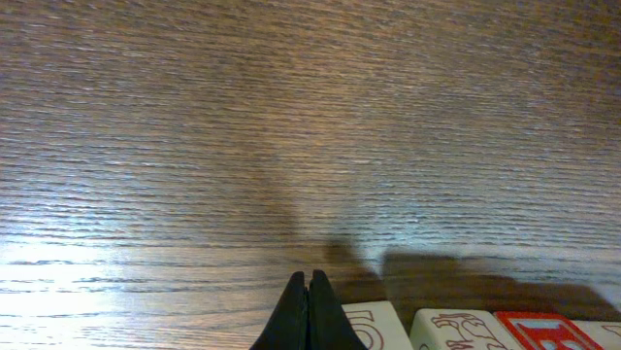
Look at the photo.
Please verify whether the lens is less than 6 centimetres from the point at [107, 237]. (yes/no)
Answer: No
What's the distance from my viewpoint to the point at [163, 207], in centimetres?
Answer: Around 9.9 centimetres
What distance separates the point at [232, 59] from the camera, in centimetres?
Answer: Around 8.8 centimetres
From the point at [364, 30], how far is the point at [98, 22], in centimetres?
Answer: Around 7.2 centimetres
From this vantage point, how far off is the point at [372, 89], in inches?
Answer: Around 3.7 inches
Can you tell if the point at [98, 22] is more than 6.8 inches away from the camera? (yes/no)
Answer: No
